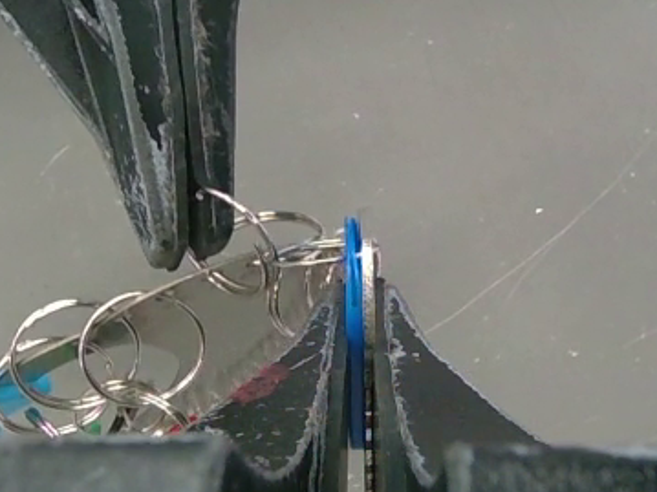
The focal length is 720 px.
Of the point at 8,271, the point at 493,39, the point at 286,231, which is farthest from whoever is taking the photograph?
the point at 493,39

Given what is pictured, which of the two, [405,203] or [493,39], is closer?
[405,203]

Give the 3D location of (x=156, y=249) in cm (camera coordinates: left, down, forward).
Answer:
(2.9, 0.0, 12.5)

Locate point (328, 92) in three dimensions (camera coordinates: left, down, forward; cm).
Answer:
(-0.1, -11.8, 54.5)

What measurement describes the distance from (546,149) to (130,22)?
51.8cm

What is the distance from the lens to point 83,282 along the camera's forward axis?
0.449m

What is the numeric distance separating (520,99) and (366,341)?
1.712 feet

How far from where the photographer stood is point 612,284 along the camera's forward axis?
1.786 ft

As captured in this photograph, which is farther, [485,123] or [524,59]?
[524,59]

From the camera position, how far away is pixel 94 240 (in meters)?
0.460

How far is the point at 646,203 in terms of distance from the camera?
58.5 cm

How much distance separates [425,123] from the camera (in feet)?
1.830

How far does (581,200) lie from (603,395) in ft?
0.515

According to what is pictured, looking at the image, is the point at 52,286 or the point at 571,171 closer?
the point at 52,286

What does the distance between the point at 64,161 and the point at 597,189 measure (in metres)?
0.406

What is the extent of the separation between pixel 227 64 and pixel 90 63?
3.1 cm

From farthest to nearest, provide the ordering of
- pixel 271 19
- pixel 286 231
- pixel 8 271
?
pixel 271 19 → pixel 286 231 → pixel 8 271

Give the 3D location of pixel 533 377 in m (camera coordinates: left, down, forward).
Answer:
(-0.144, 0.092, 0.498)

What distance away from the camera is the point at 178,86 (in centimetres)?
11.5

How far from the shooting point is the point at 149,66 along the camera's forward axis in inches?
4.38

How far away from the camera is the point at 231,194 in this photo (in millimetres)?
127

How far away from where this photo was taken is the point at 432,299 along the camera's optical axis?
0.502 meters

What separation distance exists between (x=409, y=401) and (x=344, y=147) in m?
0.453
